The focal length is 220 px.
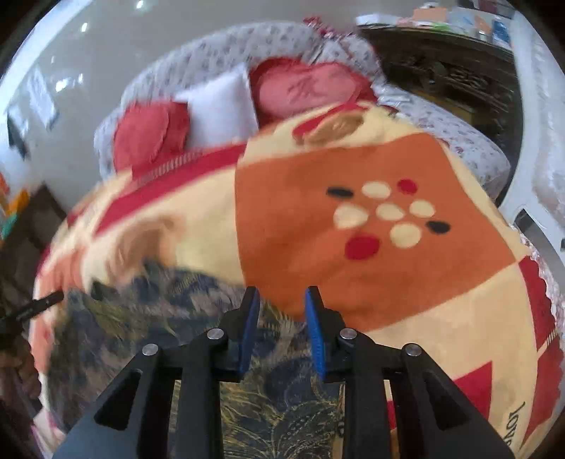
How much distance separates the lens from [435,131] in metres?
0.408

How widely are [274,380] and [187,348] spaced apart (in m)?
0.117

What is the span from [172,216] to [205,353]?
0.731ft

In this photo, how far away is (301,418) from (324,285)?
0.419 ft

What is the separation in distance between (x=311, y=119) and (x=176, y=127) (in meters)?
0.420

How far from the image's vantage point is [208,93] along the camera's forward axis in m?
0.587

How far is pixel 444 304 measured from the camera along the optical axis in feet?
0.543

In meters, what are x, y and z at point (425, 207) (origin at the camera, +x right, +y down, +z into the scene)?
(0.184, -0.039, 0.236)

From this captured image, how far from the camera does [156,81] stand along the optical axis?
1.950ft

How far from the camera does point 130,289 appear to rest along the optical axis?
21.1 cm

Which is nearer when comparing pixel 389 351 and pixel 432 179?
pixel 389 351

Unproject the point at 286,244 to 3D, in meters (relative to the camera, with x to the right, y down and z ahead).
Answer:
(0.004, 0.007, 0.223)

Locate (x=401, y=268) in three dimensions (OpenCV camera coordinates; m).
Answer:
(0.116, 0.031, 0.191)

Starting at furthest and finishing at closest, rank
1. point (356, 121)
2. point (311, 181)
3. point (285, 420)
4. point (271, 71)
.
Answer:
1. point (271, 71)
2. point (356, 121)
3. point (311, 181)
4. point (285, 420)

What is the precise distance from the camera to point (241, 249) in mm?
222

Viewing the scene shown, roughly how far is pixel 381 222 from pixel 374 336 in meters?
0.118

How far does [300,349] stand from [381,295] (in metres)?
0.093

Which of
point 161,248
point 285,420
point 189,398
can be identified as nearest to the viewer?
point 189,398

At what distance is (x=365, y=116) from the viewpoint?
33.0cm

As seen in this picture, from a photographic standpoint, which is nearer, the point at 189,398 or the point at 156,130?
the point at 189,398

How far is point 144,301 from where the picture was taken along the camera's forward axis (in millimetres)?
199

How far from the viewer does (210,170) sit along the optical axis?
296 millimetres

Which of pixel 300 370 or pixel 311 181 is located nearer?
pixel 300 370
